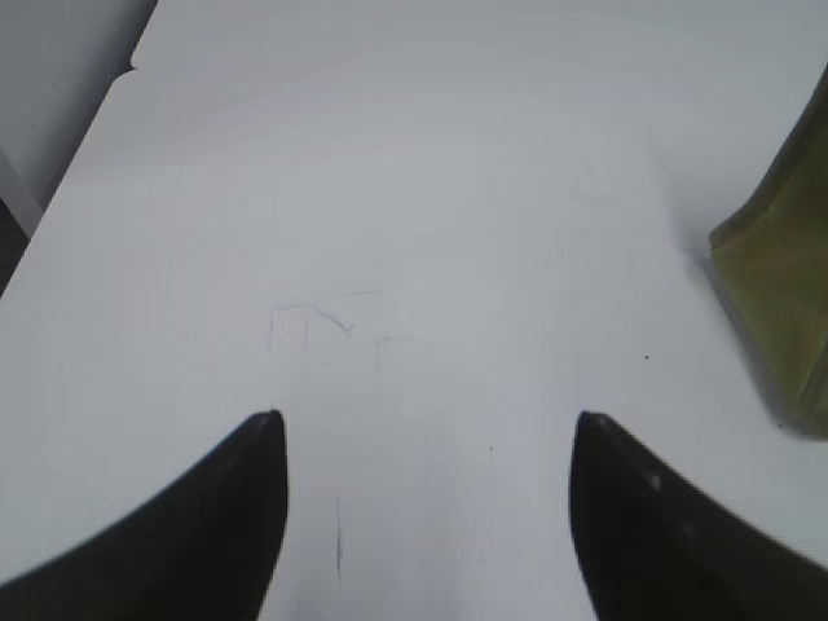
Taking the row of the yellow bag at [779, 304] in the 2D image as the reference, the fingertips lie below it.
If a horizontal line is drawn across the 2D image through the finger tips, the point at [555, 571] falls below it.
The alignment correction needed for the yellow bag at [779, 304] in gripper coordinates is 8.5 in to the right and 3.0 in down.
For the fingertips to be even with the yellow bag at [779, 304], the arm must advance 10.2 in.
